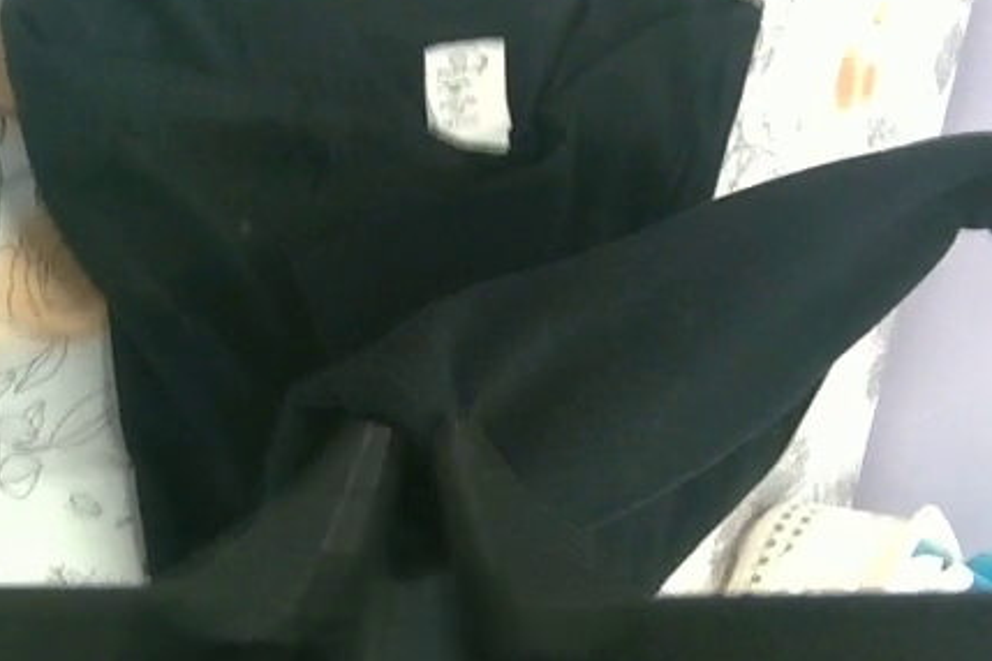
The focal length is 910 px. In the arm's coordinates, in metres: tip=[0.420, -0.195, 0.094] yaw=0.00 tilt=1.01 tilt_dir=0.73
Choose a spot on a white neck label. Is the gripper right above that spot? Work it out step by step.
White neck label: at (465, 72)
Going straight down, the gripper lands at: (185, 358)
Offset right in the image ≈ 0.104 m
Offset up in the image ≈ 0.057 m
Image right, in the arm's axes = (cos(yaw), sin(yaw)) = (cos(0.00), sin(0.00)) = (1.000, 0.000)
Image up, in the arm's axes = (-sin(yaw), cos(yaw)) = (0.000, 1.000)
Move = offset right * image right + offset up * image up = 0.104 * (1.000, 0.000) + 0.057 * (0.000, 1.000) = (0.104, 0.057) m
Goal = tip + move = (0.420, -0.195) + (0.104, 0.057) = (0.524, -0.138) m
Length of the move = sqrt(0.104^2 + 0.057^2) = 0.119 m
Lined up (within 0.02 m)? 0.119 >= 0.02, so no
